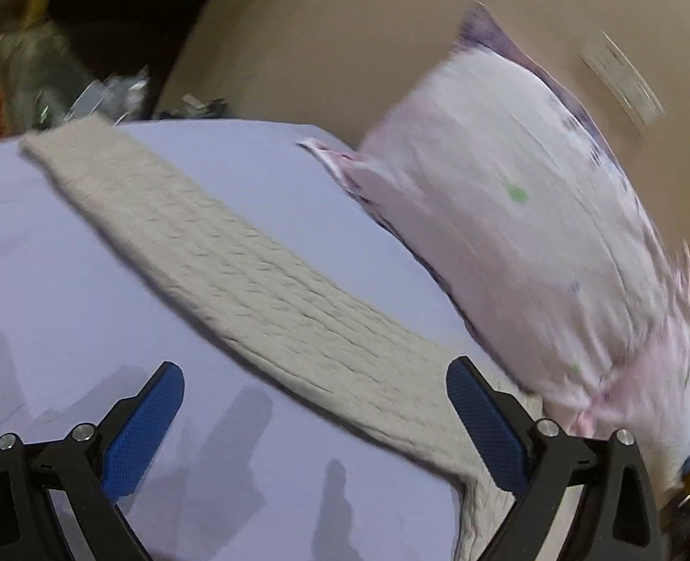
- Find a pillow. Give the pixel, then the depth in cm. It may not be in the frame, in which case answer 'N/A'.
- (526, 224), 29 cm
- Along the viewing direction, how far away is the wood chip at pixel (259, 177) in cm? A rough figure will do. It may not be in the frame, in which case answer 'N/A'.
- N/A
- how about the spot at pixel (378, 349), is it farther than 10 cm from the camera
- Yes.
